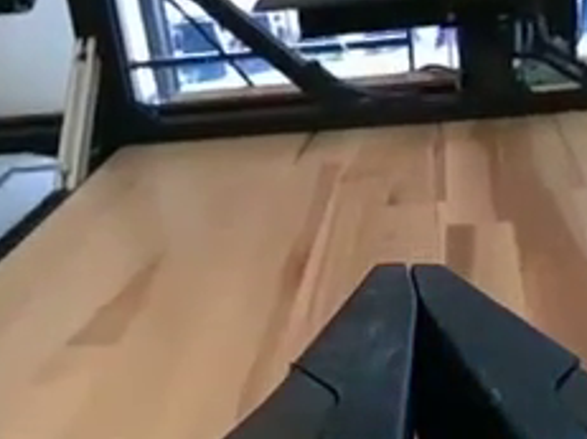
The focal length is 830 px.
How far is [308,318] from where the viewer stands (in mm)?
454

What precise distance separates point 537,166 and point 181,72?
0.393 meters

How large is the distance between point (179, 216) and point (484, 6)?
12.48 inches

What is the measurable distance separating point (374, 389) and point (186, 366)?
1.208 feet

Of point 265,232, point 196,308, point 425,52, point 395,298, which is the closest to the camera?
point 395,298

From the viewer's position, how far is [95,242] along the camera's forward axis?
58.4 centimetres

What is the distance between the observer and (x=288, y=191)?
0.614 m

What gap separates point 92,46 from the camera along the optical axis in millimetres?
774

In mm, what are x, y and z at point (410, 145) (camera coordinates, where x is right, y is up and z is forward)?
(96, 61, 668)

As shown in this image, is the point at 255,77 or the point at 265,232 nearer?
the point at 265,232

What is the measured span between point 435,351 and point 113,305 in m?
0.430

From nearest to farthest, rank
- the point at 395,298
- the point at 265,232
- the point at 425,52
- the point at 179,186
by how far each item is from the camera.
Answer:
the point at 395,298 < the point at 265,232 < the point at 179,186 < the point at 425,52

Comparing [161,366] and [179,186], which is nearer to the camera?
[161,366]

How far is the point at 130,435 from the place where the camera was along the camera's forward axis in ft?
1.277

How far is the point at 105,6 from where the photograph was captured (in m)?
0.757

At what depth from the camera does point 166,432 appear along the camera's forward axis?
387 mm

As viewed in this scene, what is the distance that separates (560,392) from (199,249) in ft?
1.587

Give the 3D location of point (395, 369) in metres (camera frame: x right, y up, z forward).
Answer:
(0.009, -0.013, 0.076)

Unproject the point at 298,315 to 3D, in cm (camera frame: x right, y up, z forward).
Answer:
(0.4, -5.2, 45.9)

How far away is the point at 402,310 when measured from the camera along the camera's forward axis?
0.294 ft

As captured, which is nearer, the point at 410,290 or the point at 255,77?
the point at 410,290

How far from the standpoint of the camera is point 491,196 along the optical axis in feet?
1.839

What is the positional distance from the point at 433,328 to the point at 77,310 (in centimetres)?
43.6
